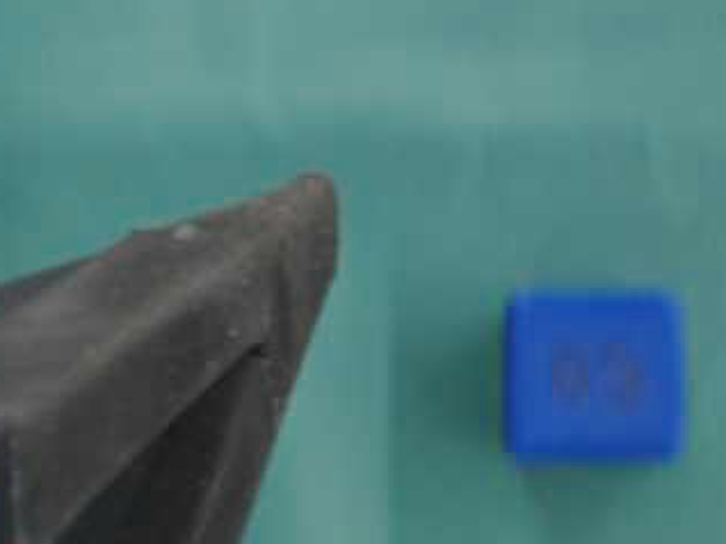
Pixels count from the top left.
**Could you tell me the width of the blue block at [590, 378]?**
4.0 cm.

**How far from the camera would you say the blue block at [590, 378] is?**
32.0 cm.

